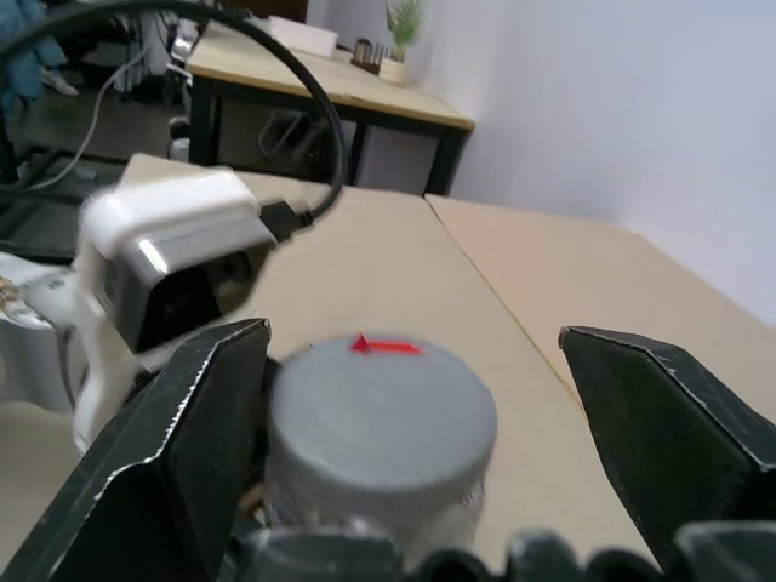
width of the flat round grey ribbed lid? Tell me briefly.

I'd estimate 4.2 centimetres.

